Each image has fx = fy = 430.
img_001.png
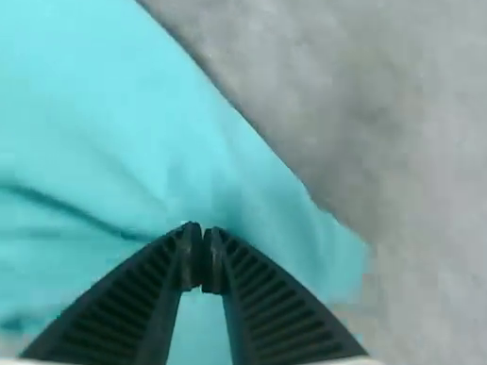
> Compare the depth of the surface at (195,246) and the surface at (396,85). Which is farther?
surface at (396,85)
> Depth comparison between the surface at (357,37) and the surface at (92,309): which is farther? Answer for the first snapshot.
surface at (357,37)
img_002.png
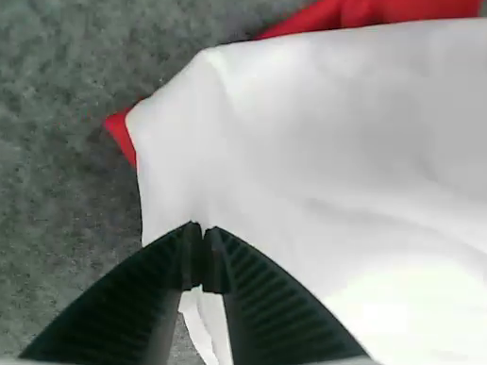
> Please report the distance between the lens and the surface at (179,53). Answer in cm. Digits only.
16.2
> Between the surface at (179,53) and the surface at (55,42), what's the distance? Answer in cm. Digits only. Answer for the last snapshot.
4.5
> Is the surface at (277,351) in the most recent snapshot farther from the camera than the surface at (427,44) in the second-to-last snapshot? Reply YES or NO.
NO
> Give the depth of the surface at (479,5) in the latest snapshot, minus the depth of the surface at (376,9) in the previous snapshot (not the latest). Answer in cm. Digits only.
-4.2
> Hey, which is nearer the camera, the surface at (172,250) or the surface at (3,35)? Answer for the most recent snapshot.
surface at (172,250)
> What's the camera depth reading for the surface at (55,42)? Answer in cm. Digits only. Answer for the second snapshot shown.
15.2
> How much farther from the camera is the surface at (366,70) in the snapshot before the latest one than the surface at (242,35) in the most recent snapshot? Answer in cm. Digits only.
5.9
